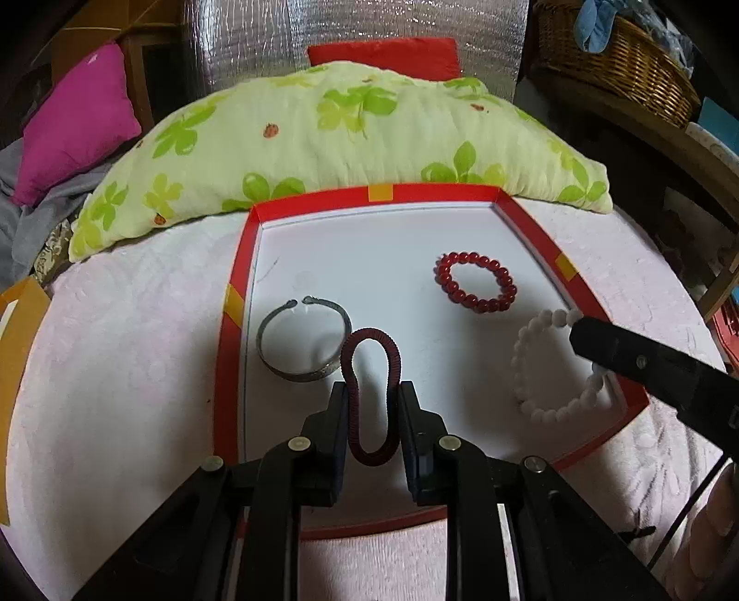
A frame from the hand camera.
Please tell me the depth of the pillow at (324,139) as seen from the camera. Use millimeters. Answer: 259 mm
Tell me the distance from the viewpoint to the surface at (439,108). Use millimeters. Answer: 265 mm
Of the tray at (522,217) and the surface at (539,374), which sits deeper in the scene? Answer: The tray at (522,217)
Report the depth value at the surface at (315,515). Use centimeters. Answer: 11.5 cm
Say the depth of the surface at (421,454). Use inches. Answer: 3.0 in
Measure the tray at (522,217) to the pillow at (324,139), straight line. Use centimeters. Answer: 22.4 cm
